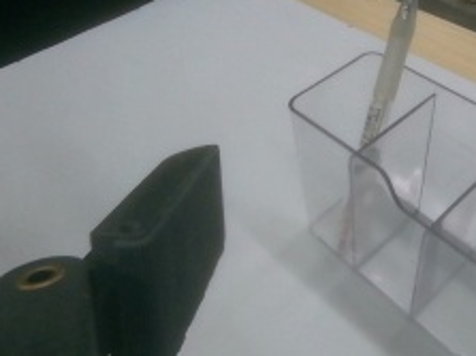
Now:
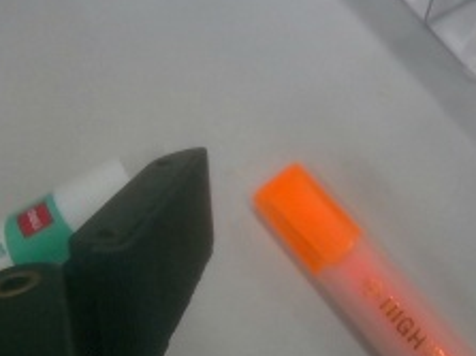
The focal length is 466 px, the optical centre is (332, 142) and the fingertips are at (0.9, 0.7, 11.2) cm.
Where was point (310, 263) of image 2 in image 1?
out of view
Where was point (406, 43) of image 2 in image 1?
[399, 341]
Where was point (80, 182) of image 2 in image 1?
out of view
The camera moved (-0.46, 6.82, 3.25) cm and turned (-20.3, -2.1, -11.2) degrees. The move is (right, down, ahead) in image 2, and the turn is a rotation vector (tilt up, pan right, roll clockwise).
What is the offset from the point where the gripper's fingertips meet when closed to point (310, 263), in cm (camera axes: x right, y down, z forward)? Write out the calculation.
In image 1: out of view, so can't triangulate
Depth by eye ≈ 17.3 cm
Right of the camera = (x - centre x) × depth / focal length = (310 - 332) × 17.3 / 466 = -0.8 cm
Down from the camera = (y - centre y) × depth / focal length = (263 - 142) × 17.3 / 466 = 4.5 cm
Offset = (right, down, depth) - fingertips = (-0.8, 4.5, 17.3) - (0.9, 0.7, 11.2) = (-1.7, 3.8, 6.1) cm
Would the fingertips close on that exact spot? no
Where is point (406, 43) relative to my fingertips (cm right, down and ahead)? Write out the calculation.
In image 1: (399, 341)
Lens distortion: small
Corrected for the turn = (399, 341) rotated by (20.3, 2.1, 11.2) degrees = (389, 176)
Parallax in y = 176 - 43 = 133 px
Pixels from centre = 176 - 142 = 34 px
Depth = (focal length × move down - pixels from centre × move ahead) / parallax = (466 × 6.82 - 34 × 3.25) / 133 = (3178.12 - 110.5) / 133 = 3067.62 / 133 = 23.1 cm
Right of the camera = (x - centre x) × depth / focal length = (406 - 332) × 23.1 / 466 = 3.7 cm
Down from the camera = (y - centre y) × depth / focal length = (43 - 142) × 23.1 / 466 = -4.9 cm
Offset = (right, down, depth) - fingertips = (3.7, -4.9, 23.1) - (0.9, 0.7, 11.2) = (2.8, -5.6, 11.9) cm
Would the fingertips close on that exact spot? no
